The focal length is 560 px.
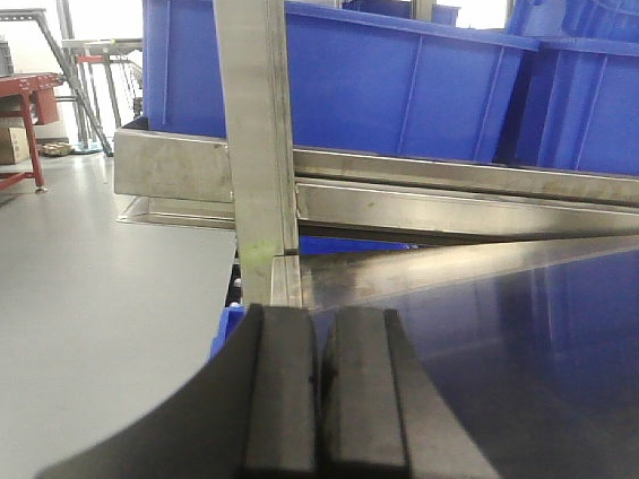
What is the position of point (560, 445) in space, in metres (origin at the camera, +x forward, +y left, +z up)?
(0.297, -0.124, -0.106)

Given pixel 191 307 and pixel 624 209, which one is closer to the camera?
pixel 624 209

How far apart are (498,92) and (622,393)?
0.433 m

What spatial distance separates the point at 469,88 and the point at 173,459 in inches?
26.38

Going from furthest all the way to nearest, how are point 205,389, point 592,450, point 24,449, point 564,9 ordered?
point 24,449 → point 564,9 → point 592,450 → point 205,389

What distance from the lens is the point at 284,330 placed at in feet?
0.338

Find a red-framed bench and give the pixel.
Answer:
[1, 88]

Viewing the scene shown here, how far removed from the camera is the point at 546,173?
0.615m

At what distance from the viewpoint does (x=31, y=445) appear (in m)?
1.329

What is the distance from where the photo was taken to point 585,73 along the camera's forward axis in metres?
0.617

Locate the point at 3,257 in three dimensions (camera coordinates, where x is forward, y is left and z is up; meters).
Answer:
(2.539, 1.442, -0.080)

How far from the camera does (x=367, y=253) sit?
0.565 metres

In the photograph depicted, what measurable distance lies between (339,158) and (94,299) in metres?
1.759

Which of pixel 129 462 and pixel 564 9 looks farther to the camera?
pixel 564 9

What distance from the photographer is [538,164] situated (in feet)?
2.220

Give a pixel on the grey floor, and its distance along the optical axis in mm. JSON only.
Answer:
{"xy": [70, 314], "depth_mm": 1986}

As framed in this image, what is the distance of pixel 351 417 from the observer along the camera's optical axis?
0.079 meters

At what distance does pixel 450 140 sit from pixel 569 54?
15.7 centimetres

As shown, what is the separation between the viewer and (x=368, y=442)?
0.074 meters
